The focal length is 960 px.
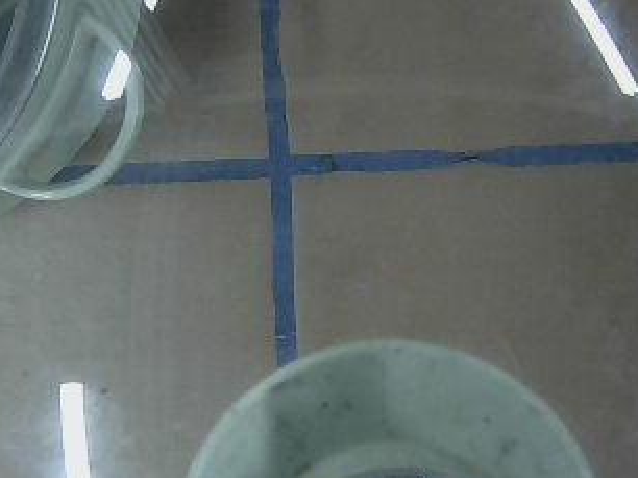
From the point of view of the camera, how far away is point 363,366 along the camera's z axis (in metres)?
0.16

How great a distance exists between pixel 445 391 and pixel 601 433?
356 millimetres

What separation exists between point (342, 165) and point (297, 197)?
27 millimetres

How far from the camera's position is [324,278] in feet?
1.56

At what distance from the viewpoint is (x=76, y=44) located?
0.35 meters

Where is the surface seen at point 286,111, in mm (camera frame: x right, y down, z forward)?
(-15, -61, 462)

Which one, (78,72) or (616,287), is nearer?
(78,72)

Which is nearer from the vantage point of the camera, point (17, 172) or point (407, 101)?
point (17, 172)

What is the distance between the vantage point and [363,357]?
0.16 meters

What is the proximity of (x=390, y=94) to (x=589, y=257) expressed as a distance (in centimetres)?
12.5

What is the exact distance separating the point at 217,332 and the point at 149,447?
0.07 meters

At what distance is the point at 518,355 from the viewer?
0.48 m

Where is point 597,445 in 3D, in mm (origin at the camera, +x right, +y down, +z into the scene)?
(140, 104, 485)

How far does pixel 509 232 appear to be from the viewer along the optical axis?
468 mm

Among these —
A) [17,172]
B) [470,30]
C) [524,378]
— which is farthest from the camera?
[524,378]

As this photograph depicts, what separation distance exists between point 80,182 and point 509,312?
0.740 ft

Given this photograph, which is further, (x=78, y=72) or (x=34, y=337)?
(x=34, y=337)

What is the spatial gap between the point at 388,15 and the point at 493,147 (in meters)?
0.08

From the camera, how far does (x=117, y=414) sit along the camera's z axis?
19.24 inches

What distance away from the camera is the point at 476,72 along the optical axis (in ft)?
1.49

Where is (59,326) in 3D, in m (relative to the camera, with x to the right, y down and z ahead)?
(-0.129, 0.044, 0.482)

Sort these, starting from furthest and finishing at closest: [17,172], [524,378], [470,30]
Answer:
[524,378]
[470,30]
[17,172]

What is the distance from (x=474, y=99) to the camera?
0.46 meters
